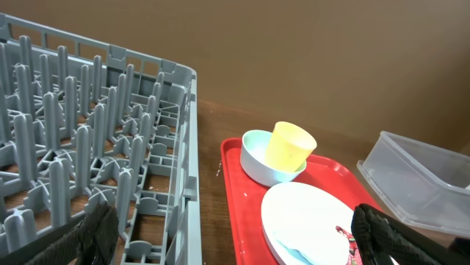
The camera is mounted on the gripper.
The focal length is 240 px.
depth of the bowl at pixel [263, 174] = 14.9in
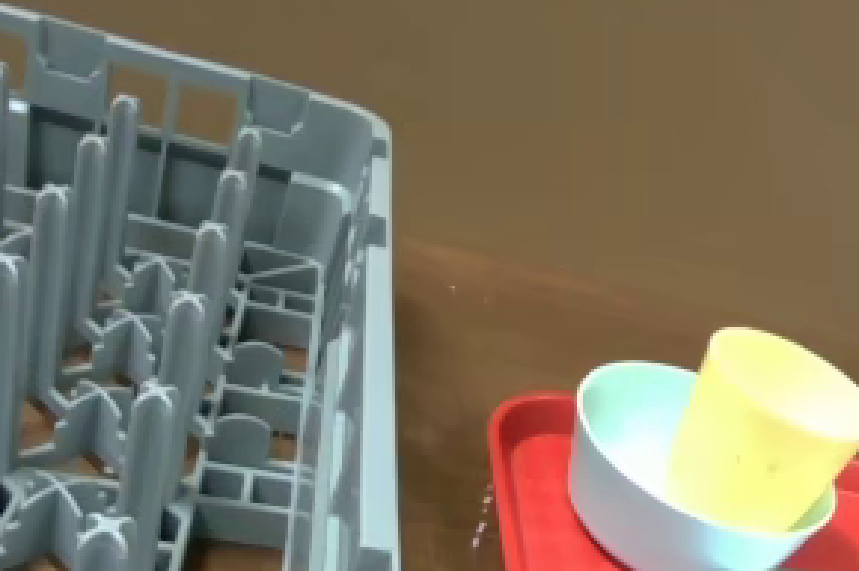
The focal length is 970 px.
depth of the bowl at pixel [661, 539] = 14.9in
